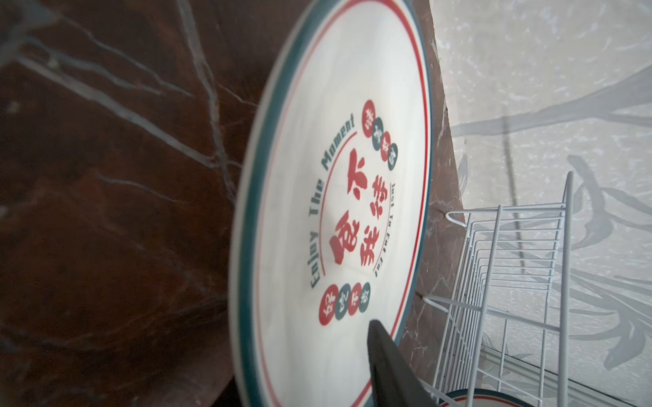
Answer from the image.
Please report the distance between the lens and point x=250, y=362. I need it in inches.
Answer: ~2.7 inches
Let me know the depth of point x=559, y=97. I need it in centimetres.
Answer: ~26.5 centimetres
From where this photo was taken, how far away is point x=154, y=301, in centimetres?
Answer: ~7.6 centimetres
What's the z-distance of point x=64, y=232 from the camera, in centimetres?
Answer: ~6.0 centimetres
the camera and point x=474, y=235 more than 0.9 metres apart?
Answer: no
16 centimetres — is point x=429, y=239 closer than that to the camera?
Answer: no
